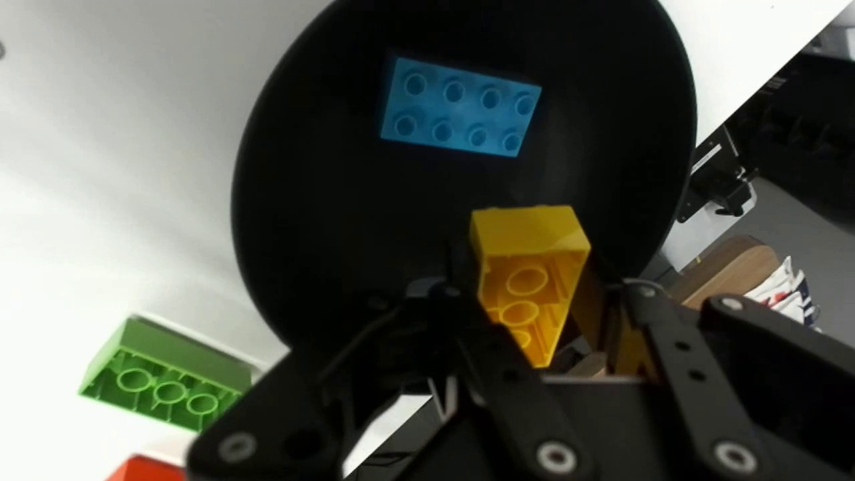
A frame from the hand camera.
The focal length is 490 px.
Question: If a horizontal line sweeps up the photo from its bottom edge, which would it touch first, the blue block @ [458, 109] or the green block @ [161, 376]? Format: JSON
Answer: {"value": "the green block"}

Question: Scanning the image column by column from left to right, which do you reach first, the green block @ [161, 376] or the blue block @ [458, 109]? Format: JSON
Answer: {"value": "the green block"}

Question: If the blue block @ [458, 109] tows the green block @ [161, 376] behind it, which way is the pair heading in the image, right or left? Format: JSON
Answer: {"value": "right"}

